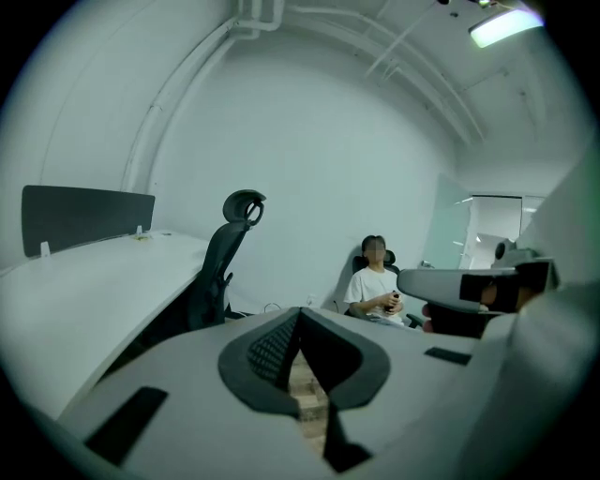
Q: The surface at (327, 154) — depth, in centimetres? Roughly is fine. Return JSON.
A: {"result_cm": 112}
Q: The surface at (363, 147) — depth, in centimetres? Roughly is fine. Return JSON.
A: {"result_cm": 118}
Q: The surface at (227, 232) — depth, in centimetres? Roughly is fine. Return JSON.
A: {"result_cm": 47}
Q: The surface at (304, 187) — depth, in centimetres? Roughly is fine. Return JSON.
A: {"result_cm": 113}
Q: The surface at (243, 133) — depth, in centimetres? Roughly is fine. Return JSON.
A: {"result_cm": 91}
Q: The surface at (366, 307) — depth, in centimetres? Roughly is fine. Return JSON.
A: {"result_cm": 94}
